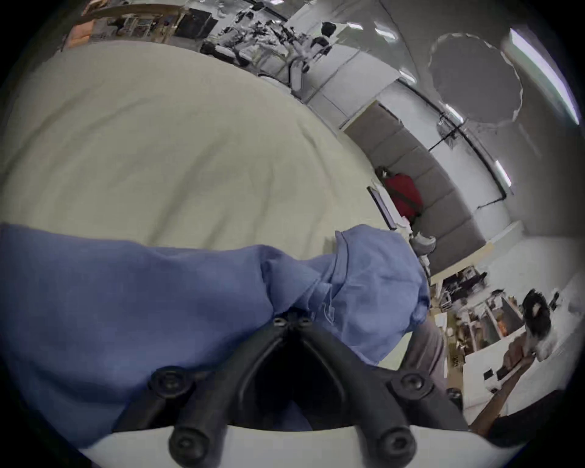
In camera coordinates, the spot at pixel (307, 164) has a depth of 26.9 centimeters.
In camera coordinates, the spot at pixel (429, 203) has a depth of 69.9 centimeters.
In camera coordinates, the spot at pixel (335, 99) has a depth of 230.1 centimeters.
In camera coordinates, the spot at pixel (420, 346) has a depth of 22.3 centimeters.
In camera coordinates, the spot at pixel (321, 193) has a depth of 24.7 centimeters.
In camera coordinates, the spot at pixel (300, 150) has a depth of 28.7 centimeters.
